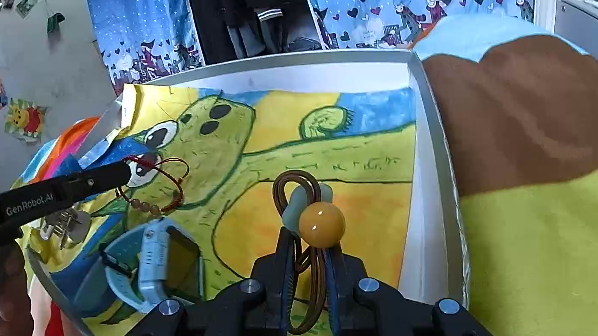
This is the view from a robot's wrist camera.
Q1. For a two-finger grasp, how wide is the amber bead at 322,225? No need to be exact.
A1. about 17 mm

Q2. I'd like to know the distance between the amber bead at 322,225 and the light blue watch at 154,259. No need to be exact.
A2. about 83 mm

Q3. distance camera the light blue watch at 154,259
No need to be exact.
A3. about 105 mm

